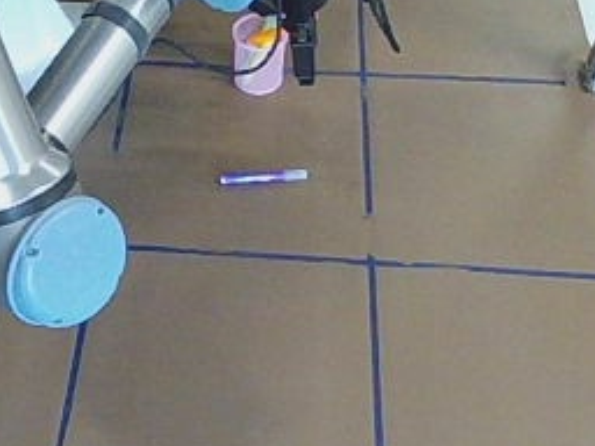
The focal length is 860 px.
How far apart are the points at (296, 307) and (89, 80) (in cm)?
45.3
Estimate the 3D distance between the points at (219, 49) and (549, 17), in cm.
60.6
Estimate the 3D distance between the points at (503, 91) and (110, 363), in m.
0.815
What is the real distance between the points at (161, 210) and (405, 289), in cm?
37.7
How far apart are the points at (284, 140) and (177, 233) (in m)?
0.254
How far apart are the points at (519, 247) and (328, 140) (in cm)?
33.7
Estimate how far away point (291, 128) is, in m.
1.392
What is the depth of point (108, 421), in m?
1.093
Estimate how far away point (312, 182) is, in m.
1.323
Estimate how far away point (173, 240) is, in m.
1.261
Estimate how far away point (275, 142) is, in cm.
137.3
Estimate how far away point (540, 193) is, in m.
1.311
